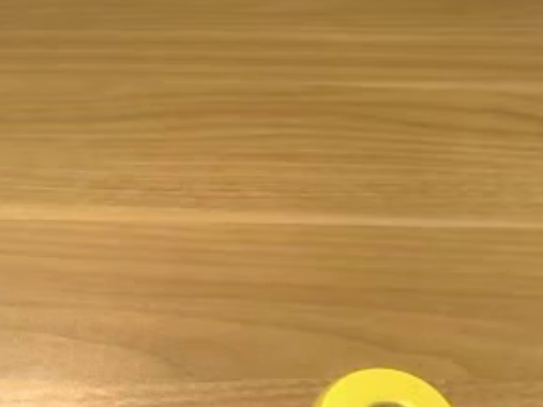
How far does the camera sit from the point at <456, 404>?
a) 175 mm
b) 249 mm
c) 354 mm
d) 122 mm
b)

How far is the point at <224, 42> from where the picture was taken?
a) 420 mm
b) 248 mm
a)

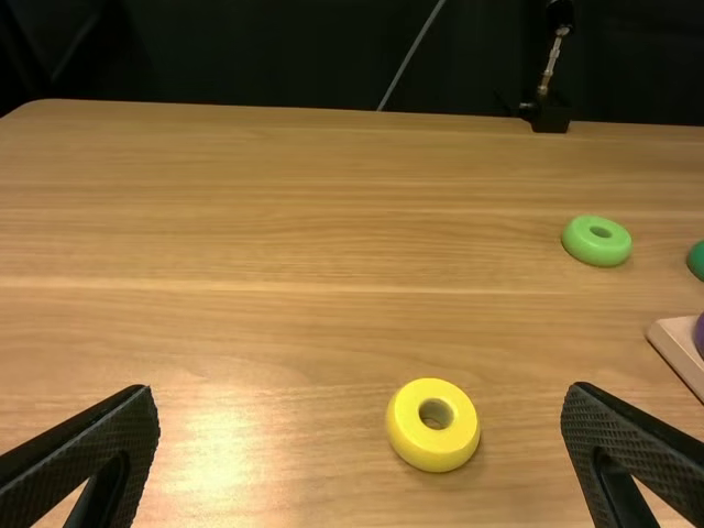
How far does the camera sit from the point at <262, 451>?
a) 219 mm
b) 136 mm
c) 353 mm
a)

How far is the point at <285, 427> from where the picture was taken?
a) 363 mm
b) 902 mm
c) 230 mm
d) 572 mm
c)

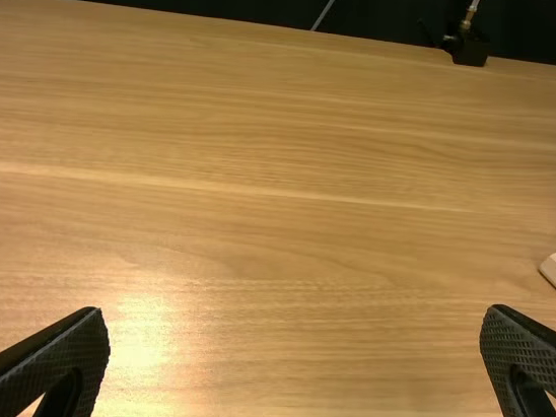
How far does the camera sit from the point at <294, 252>?
a) 166 mm
b) 273 mm
c) 446 mm
b)

How far is the point at <185, 342> from where the picture was taken?
a) 219 mm
b) 130 mm
a)

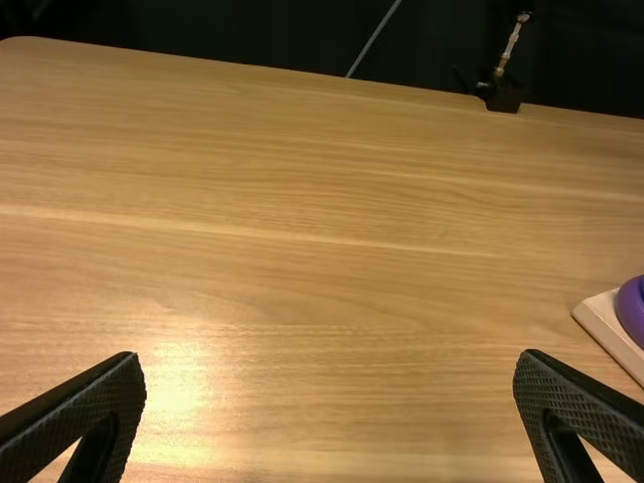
How far does the camera sit from the point at <117, 132>?
a) 795 mm
b) 389 mm
b)

How far is the point at <144, 273> from where the picture was taken?
a) 158 mm
b) 266 mm
c) 448 mm
d) 93 mm
b)

